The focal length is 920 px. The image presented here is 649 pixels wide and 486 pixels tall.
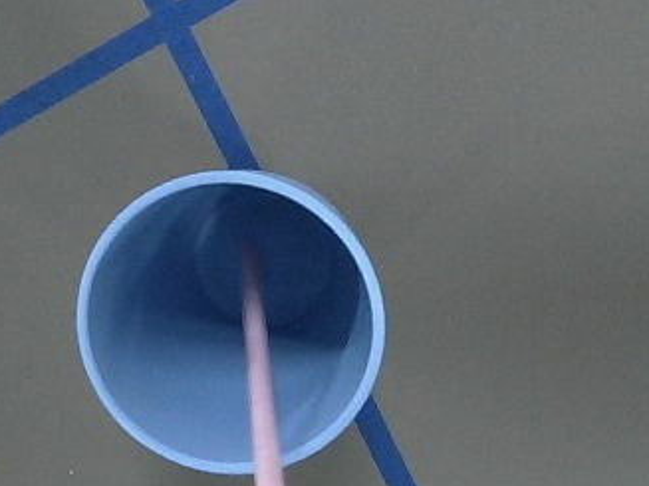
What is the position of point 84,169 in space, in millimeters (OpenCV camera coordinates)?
(-88, -27, 331)

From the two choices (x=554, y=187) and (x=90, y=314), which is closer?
(x=90, y=314)

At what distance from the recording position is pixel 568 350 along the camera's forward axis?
13.09 inches

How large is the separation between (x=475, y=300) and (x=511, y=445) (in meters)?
0.055

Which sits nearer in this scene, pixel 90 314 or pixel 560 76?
pixel 90 314

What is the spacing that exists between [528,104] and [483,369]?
93 millimetres

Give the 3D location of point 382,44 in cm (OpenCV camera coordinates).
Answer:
(1.9, -6.7, 32.0)

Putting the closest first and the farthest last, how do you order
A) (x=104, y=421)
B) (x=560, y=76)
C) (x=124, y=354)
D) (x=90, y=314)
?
(x=90, y=314), (x=124, y=354), (x=560, y=76), (x=104, y=421)

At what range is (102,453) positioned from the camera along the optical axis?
34.6cm

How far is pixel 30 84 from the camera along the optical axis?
0.327m

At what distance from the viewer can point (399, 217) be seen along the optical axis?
0.328 meters

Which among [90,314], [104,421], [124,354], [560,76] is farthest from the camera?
[104,421]

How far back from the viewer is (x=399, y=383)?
1.105ft

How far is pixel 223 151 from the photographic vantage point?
328mm

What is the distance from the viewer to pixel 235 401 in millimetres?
275

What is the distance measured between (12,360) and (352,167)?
0.149 meters

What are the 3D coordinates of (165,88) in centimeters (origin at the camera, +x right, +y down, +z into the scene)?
(-5.6, -5.5, 32.5)

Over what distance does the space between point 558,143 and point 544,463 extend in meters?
0.114

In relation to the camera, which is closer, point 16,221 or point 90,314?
point 90,314

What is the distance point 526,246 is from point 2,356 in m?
0.198

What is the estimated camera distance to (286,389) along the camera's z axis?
28.3 centimetres

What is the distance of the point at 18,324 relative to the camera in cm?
34.0

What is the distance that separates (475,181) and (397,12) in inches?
2.46
